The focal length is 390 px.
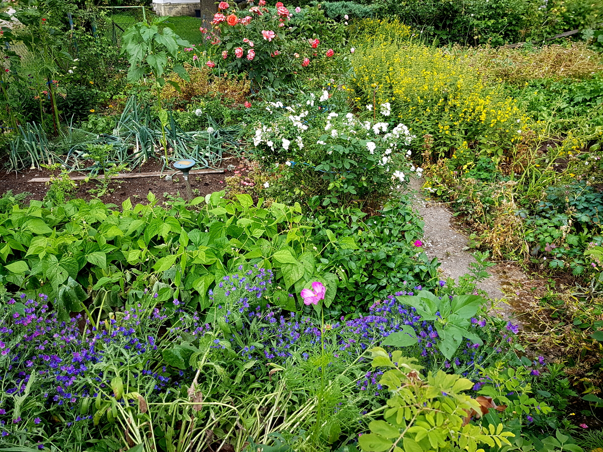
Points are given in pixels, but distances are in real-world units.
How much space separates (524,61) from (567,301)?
5.48m

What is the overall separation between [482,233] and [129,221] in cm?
284

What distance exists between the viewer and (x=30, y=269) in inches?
82.7

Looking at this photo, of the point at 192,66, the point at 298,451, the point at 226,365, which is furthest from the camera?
the point at 192,66

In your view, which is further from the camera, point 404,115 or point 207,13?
point 207,13

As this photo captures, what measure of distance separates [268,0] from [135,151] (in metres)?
8.08

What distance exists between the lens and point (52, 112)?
201 inches

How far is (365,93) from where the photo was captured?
18.1 ft

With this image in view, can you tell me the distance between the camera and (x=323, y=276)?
2.09 meters

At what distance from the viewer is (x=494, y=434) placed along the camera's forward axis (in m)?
1.22

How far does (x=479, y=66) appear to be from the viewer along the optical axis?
616cm

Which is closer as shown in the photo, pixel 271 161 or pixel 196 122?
pixel 271 161

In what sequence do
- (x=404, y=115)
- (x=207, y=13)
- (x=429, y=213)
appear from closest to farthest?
(x=429, y=213), (x=404, y=115), (x=207, y=13)

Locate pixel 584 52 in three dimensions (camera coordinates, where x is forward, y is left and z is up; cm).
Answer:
(664, -484, 296)

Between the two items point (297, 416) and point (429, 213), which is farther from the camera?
point (429, 213)

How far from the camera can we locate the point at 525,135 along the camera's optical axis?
13.5 ft

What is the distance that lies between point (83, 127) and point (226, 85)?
1945mm

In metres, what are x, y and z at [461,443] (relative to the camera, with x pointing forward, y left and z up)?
(0.98, -0.40, -0.55)

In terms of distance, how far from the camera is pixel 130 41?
11.8 ft

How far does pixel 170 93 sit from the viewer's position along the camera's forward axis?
17.7 ft

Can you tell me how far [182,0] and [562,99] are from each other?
51.2ft

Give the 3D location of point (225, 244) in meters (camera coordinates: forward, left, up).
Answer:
(2.18, 0.43, -0.11)

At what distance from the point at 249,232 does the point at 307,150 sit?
116 cm
